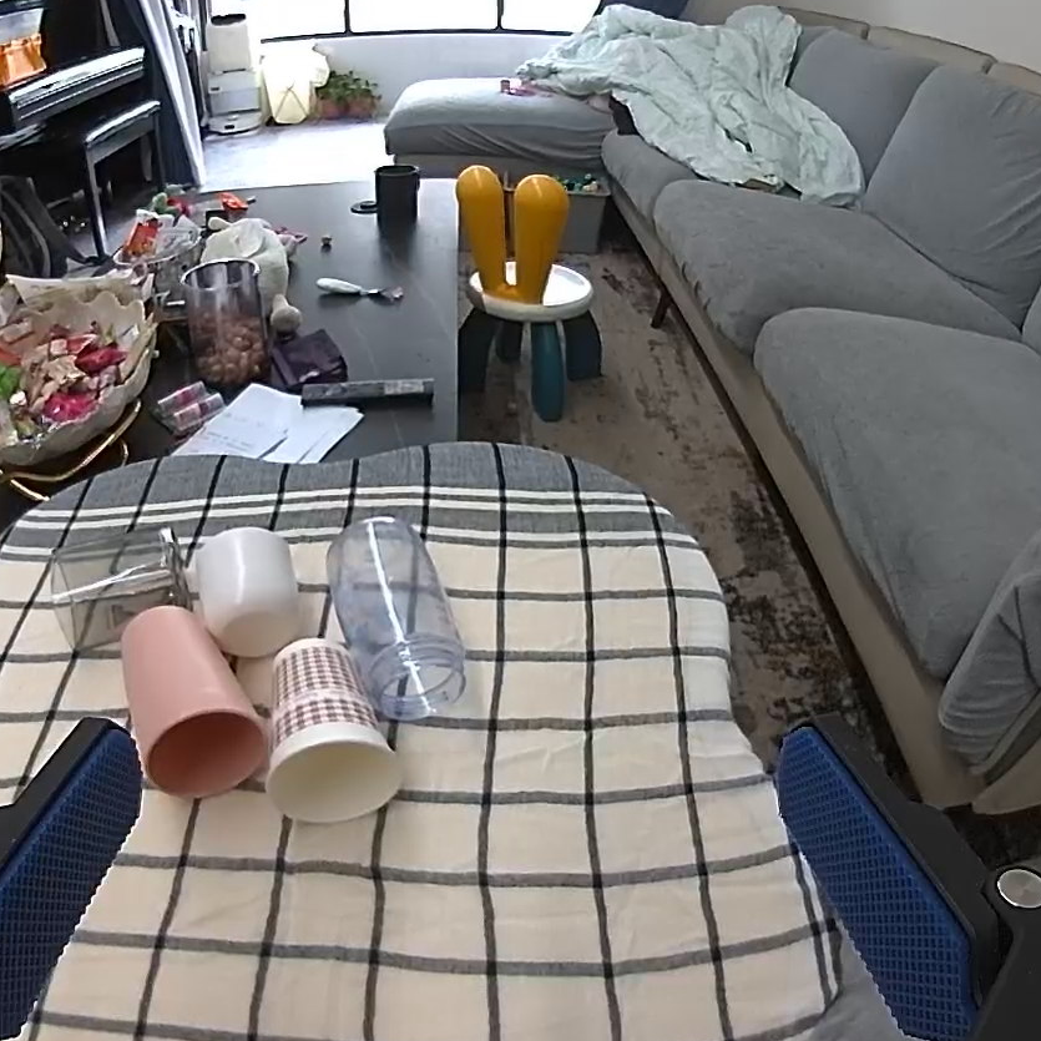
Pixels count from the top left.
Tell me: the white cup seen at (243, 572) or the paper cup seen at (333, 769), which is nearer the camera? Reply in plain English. The paper cup is nearer the lens.
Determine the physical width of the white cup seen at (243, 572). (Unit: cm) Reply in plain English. About 6.5 centimeters.
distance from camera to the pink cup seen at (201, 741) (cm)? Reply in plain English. The camera is 41.9 centimeters from the pink cup seen at (201, 741).
